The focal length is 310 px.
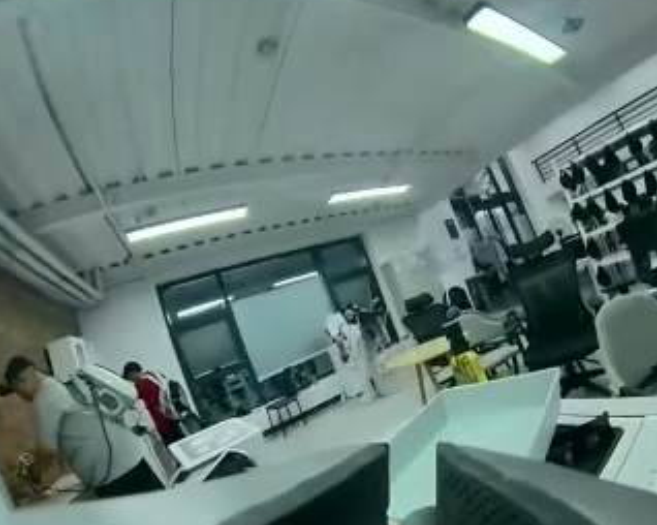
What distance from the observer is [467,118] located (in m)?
3.258

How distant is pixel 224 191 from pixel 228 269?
1.535 m

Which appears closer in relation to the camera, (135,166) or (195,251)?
(135,166)

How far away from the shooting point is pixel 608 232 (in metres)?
2.274

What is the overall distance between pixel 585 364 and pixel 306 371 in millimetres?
3404

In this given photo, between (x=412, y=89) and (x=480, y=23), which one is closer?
(x=480, y=23)

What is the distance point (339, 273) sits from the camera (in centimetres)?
453.8

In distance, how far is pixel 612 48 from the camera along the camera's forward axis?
2.114 m

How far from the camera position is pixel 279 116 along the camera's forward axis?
2.561 metres

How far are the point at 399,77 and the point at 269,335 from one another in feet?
11.202

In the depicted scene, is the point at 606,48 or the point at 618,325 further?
the point at 606,48

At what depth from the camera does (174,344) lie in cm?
405.8

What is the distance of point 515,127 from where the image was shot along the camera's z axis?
351.1 cm

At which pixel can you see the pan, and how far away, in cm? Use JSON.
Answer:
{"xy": [476, 430], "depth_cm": 28.8}

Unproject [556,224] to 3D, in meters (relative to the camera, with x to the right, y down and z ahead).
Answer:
(3.726, -0.733, 4.296)

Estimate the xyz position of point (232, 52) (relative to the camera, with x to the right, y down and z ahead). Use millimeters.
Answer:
(-644, -1288, 1820)

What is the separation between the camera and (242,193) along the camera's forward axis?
3.370 m

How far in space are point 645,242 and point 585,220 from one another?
30.32 inches
